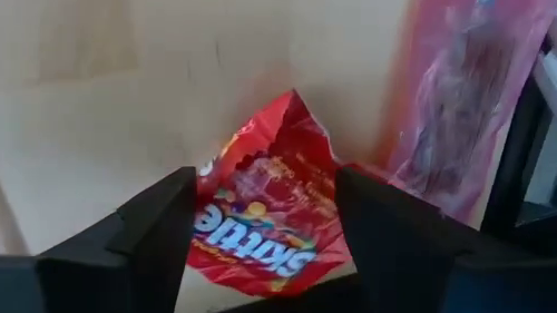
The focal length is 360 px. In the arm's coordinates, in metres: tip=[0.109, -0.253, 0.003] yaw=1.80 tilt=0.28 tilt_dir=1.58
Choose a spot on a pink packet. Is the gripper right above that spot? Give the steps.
Pink packet: pixel (459, 85)
Where the gripper would land: (271, 184)
Offset right in the picture ≈ 0.075 m
Offset up in the picture ≈ 0.022 m
Picture right, in the arm's axes = (cos(yaw), sin(yaw)) = (cos(1.80), sin(1.80)) = (-0.227, 0.974)
Picture up, in the arm's axes = (-sin(yaw), cos(yaw)) = (-0.974, -0.227)
Move = offset right × picture right + offset up × picture up = 0.075 × (-0.227, 0.974) + 0.022 × (-0.974, -0.227) = (-0.038, 0.068) m
Target = tip + move = (0.109, -0.253) + (-0.038, 0.068) = (0.071, -0.185) m
Length of the move = √((-0.038)² + 0.068²) = 0.078 m
Lined up (within 0.02 m)? 0.078 ≥ 0.02, so no
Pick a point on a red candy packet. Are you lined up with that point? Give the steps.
Red candy packet: pixel (264, 218)
Where the gripper would land: (271, 184)
Offset right in the picture ≈ -0.004 m
Offset up in the picture ≈ -0.008 m
Picture right, in the arm's axes = (cos(yaw), sin(yaw)) = (cos(1.80), sin(1.80)) = (-0.227, 0.974)
Picture up, in the arm's axes = (-sin(yaw), cos(yaw)) = (-0.974, -0.227)
Move = offset right × picture right + offset up × picture up = -0.004 × (-0.227, 0.974) + (-0.008) × (-0.974, -0.227) = (0.009, -0.002) m
Target = tip + move = (0.109, -0.253) + (0.009, -0.002) = (0.118, -0.255) m
Length of the move = √(0.009² + (-0.002)²) = 0.009 m
Lined up (within 0.02 m)? 0.009 < 0.02, so yes
